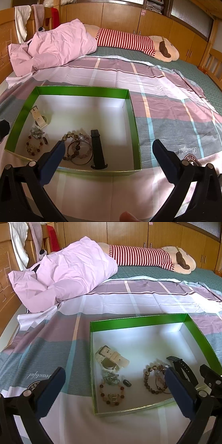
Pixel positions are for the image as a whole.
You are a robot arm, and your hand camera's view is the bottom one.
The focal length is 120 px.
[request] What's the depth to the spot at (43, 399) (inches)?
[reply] 2.6 in.
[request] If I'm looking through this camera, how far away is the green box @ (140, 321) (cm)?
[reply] 30.4 cm.
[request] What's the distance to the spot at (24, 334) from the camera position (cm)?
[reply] 32.2 cm.
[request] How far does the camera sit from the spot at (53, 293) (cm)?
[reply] 39.7 cm.
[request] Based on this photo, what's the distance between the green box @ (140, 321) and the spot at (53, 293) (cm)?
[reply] 32.2 cm.
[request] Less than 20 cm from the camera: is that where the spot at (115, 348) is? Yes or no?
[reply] No.
